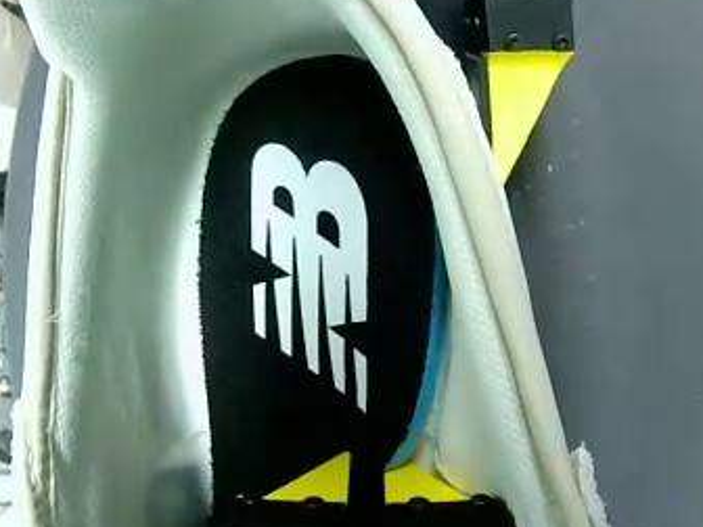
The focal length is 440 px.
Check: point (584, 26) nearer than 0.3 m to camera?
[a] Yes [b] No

[a] Yes

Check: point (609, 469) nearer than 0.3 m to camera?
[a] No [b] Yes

[b] Yes

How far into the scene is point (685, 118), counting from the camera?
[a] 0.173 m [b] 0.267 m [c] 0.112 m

[c] 0.112 m

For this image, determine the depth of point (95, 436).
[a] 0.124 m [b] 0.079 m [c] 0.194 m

[b] 0.079 m

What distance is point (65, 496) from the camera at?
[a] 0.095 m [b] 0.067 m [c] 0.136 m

[b] 0.067 m

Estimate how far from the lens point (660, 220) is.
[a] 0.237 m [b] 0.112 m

[b] 0.112 m

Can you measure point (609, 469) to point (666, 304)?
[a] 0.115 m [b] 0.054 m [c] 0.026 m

[b] 0.054 m

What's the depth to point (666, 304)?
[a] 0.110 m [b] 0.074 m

[a] 0.110 m

